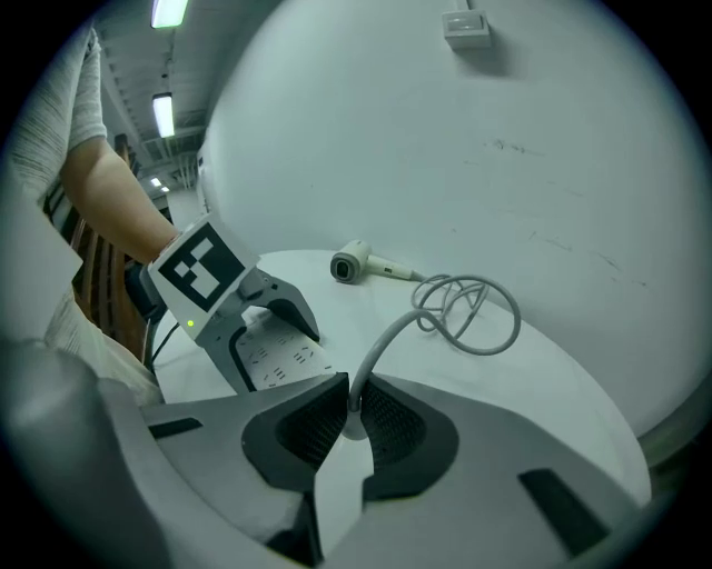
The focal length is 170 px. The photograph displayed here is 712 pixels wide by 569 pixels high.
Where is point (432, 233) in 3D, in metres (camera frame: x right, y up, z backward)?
(0.170, 0.118, -0.353)

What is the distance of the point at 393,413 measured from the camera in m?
0.072

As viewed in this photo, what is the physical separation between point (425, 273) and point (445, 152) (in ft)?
0.898

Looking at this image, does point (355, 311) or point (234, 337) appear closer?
point (234, 337)

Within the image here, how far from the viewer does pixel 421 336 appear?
0.816ft

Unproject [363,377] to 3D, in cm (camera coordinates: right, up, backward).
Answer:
(0.4, -5.6, -9.5)

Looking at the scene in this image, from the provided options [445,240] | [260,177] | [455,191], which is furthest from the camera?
[260,177]

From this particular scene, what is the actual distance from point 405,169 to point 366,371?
401 millimetres

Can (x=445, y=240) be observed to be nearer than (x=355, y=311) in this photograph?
No

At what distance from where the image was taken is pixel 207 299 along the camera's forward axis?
0.339ft

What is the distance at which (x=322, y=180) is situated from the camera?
0.490 metres

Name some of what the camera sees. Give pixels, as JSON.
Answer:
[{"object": "wall outlet", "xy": [466, 25]}]

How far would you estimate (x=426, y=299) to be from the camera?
319mm

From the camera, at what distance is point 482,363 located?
0.639 feet

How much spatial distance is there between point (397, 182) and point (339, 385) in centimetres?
41.0

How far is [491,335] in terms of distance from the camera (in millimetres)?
236

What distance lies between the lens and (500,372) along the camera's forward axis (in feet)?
0.580

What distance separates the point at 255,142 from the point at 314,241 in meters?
0.691
